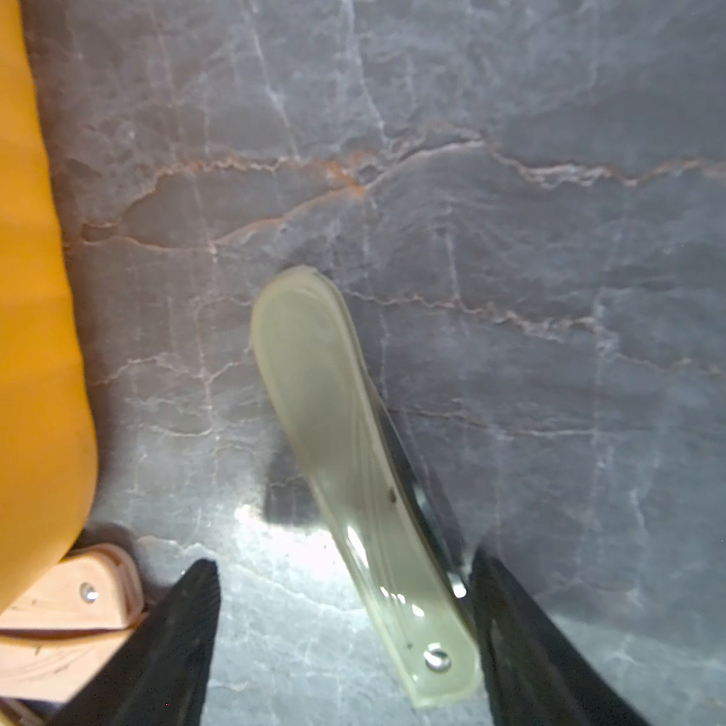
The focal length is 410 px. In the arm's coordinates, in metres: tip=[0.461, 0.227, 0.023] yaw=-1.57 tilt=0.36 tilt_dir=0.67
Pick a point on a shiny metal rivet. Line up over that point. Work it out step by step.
Shiny metal rivet: at (437, 656)
Spot straight below the gripper: (344, 577)
Gap right in the picture: about 0.023 m
Gap up in the picture: about -0.016 m
Picture right, in the arm's axes = (cos(yaw), sin(yaw)) = (cos(-1.57), sin(-1.57)) = (0.001, -1.000)
Picture up, in the arm's axes = (-sin(yaw), cos(yaw)) = (1.000, 0.001)
Move = gap right * picture right + gap up * picture up = 0.023 * (0.001, -1.000) + (-0.016) * (1.000, 0.001) = (-0.016, -0.023) m
New position = tip + move = (0.461, 0.227) + (-0.016, -0.023) = (0.445, 0.204) m
Distance to move = sqrt((-0.016)^2 + (-0.023)^2) = 0.028 m
Already lined up (within 0.02 m)? 0.028 >= 0.02, so no
